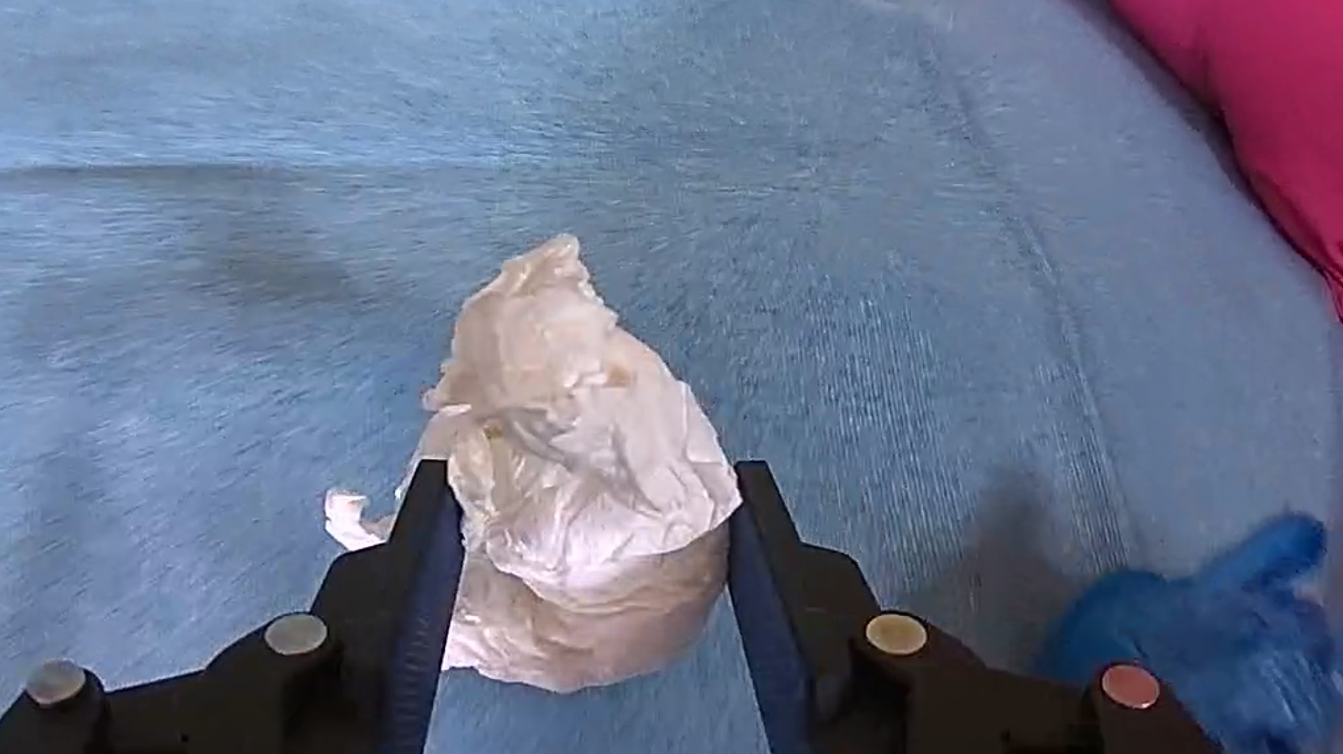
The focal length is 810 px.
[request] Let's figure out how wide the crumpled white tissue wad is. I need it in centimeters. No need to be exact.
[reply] 4cm.
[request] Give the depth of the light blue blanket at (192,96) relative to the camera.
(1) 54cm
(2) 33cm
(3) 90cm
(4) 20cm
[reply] 4
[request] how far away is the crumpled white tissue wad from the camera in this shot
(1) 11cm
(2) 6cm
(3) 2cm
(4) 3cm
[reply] 1
